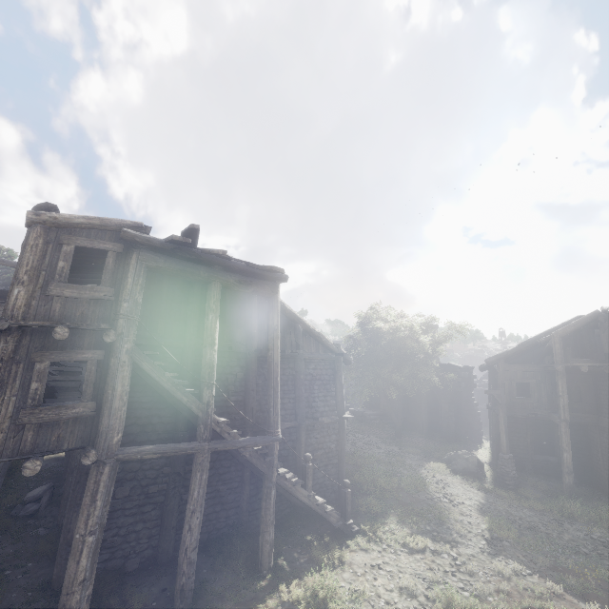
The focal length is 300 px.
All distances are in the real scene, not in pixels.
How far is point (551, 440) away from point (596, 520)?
31.3 ft

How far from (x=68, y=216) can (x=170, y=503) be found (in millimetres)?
8846

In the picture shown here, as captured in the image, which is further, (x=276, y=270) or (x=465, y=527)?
(x=465, y=527)

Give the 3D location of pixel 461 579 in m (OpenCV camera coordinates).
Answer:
(4.69, 8.26, 9.13)

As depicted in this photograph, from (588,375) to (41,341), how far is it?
25226 mm

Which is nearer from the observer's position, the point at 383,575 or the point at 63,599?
the point at 63,599

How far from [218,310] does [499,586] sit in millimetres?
11593

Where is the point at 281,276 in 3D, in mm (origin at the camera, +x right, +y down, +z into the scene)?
(-829, -998, 10828)

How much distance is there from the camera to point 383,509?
12906 millimetres

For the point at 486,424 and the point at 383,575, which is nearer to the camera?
the point at 383,575

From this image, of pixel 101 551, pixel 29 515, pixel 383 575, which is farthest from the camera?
pixel 29 515

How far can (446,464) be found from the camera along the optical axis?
18.6 meters

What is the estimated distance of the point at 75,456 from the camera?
33.9 ft

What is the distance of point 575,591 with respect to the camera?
8766 millimetres

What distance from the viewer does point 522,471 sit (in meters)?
18.8

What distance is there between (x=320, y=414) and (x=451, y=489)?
26.2 ft

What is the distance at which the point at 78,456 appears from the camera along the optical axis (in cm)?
991

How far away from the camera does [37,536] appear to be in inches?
375

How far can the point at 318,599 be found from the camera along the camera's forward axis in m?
7.89

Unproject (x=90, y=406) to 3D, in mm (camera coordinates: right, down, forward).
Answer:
(-5073, 2429, 7230)

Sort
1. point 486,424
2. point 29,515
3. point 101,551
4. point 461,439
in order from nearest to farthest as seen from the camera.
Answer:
1. point 101,551
2. point 29,515
3. point 461,439
4. point 486,424

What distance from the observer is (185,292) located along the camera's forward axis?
11047 mm

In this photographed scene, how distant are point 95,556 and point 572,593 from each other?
12794 mm
